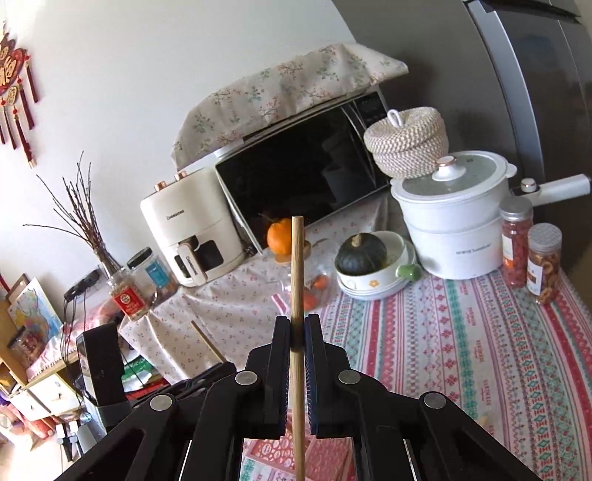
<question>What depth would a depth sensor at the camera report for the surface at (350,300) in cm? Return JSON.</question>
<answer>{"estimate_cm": 56.3}</answer>
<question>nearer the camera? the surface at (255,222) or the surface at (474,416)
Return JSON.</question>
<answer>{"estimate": "surface at (474,416)"}</answer>
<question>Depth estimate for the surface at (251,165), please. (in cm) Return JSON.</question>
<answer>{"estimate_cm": 60.6}</answer>
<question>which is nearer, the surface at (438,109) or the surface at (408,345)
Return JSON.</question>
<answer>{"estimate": "surface at (408,345)"}</answer>
